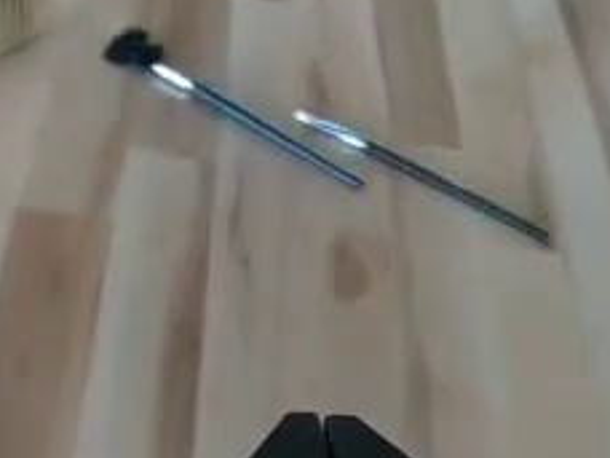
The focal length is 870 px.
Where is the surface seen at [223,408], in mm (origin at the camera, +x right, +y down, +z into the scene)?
(-33, 72, 341)

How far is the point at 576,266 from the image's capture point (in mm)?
446

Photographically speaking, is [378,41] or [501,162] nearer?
[501,162]

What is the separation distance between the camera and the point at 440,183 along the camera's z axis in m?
0.457

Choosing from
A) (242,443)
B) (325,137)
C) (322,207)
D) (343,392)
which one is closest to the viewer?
(242,443)

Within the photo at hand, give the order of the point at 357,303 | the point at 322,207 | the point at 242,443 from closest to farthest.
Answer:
the point at 242,443
the point at 357,303
the point at 322,207

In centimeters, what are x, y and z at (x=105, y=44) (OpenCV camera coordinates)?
(-10.7, -9.8, 46.7)

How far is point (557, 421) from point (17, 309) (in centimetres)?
23.5

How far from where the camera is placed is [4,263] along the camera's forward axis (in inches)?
14.17

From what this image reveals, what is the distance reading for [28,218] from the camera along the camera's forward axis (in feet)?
1.241

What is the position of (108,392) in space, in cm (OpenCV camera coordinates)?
(-7.7, 6.4, 33.2)

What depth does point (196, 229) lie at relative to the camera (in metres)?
0.400

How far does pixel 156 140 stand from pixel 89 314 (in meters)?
0.111

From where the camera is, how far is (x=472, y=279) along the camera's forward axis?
1.384ft

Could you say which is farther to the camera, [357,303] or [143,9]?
[143,9]

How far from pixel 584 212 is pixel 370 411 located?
0.188 metres

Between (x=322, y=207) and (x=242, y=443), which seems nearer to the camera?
(x=242, y=443)

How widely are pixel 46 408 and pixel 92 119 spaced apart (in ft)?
0.533

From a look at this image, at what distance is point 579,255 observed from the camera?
1.479 ft

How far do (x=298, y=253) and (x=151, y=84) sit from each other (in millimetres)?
126

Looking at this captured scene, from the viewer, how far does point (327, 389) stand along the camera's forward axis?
359mm

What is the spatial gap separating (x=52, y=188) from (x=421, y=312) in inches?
7.01

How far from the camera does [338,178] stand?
444mm
